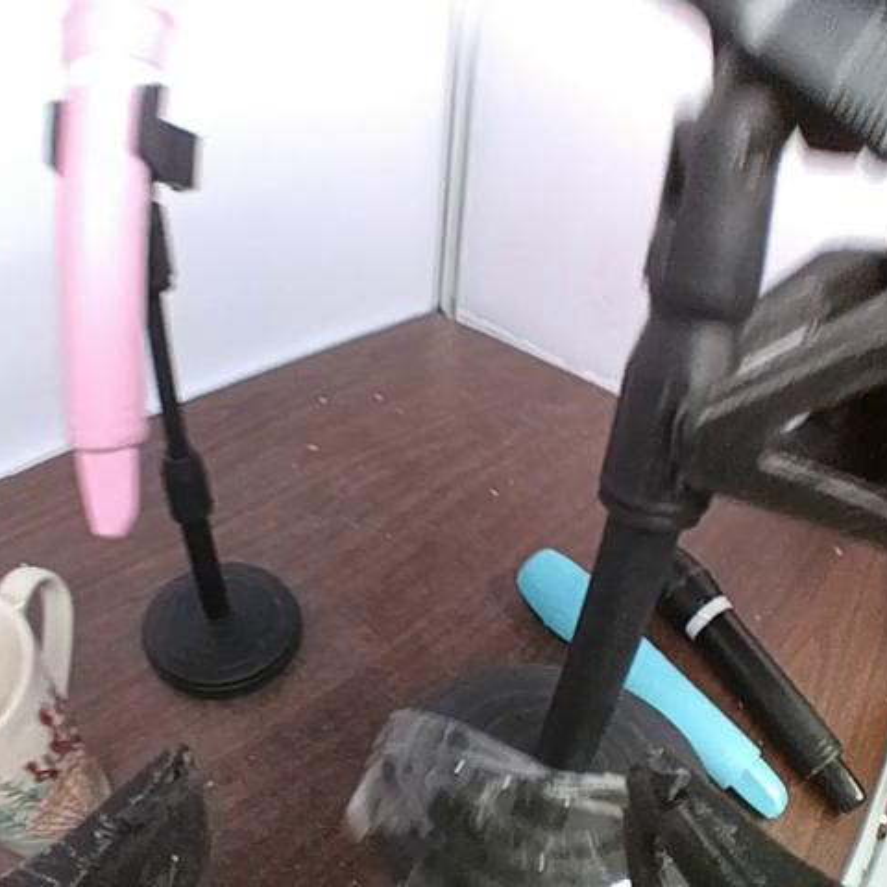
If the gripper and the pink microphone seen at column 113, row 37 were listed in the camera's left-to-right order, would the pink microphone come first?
yes
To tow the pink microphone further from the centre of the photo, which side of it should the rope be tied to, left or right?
left
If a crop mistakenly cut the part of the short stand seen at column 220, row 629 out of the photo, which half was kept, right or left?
right
